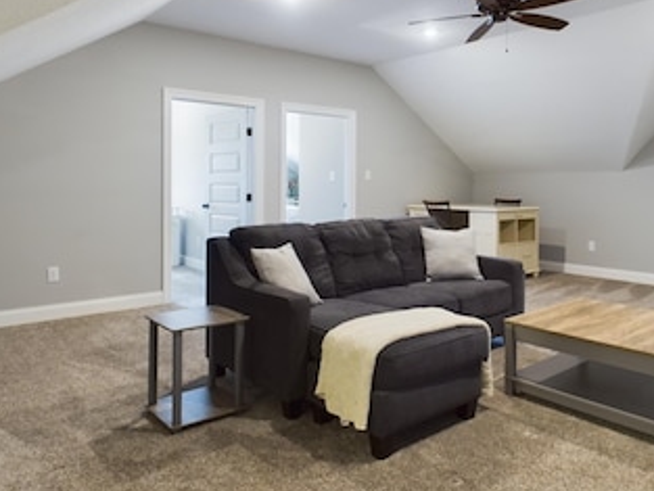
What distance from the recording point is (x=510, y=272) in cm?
386

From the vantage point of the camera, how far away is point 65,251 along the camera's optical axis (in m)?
4.82

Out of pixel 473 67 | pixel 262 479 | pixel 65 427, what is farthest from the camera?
pixel 473 67

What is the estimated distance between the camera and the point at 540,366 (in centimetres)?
323

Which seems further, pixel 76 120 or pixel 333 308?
pixel 76 120

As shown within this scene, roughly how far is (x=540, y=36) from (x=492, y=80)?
0.92 metres

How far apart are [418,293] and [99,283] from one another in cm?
293

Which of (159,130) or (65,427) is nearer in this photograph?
(65,427)

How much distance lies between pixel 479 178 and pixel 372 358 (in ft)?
18.9

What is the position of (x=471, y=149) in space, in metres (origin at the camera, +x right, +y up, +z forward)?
(1.98, 1.33, 7.03)

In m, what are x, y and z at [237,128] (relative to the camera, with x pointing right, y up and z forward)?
(-0.92, 1.29, 5.83)

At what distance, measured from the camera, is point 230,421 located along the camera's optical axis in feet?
9.26

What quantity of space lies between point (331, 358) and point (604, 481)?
47.2 inches

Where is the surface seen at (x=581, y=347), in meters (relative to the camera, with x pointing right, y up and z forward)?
(1.27, -0.49, 2.64)

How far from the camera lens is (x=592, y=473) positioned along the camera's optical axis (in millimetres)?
2192

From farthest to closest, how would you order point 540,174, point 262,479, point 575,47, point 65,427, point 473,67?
point 540,174, point 473,67, point 575,47, point 65,427, point 262,479

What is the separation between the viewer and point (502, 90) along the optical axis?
5623 mm

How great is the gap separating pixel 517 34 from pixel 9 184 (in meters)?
4.52

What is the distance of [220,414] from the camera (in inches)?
111

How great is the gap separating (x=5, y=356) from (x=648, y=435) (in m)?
3.78

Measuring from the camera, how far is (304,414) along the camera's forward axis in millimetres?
2869

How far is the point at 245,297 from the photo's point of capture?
3.04m

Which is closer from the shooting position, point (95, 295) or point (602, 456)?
point (602, 456)
